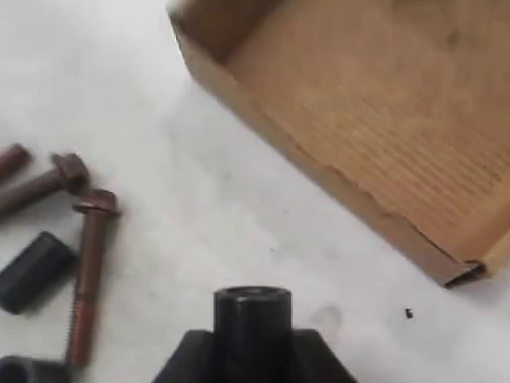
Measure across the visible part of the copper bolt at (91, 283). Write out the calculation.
Real span: about 7.4 cm
Edge pixels: (87, 364), (97, 189)
Span in the image = sqrt((97 - 87)^2 + (364 - 189)^2) = 175 px
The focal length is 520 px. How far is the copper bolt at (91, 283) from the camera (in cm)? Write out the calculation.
Depth = focal length * real span / span in the image = 520 * 7.4 / 175 = 22.0 cm
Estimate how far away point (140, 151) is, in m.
0.239
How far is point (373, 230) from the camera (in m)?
0.223
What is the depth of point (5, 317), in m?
0.223
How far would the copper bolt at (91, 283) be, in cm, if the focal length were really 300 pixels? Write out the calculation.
Depth = focal length * real span / span in the image = 300 * 7.4 / 175 = 12.7 cm
